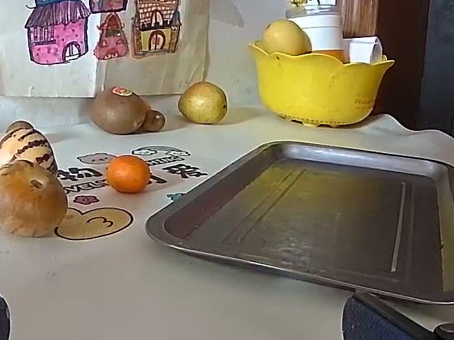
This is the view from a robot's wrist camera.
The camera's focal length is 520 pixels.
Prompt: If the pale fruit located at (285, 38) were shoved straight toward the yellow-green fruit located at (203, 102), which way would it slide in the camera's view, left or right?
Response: left

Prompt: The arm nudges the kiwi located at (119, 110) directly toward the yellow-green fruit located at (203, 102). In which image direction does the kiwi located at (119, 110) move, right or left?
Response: right

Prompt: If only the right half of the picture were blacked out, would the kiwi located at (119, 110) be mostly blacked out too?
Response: no

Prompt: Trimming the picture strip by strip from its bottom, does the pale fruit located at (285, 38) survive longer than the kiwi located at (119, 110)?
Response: yes

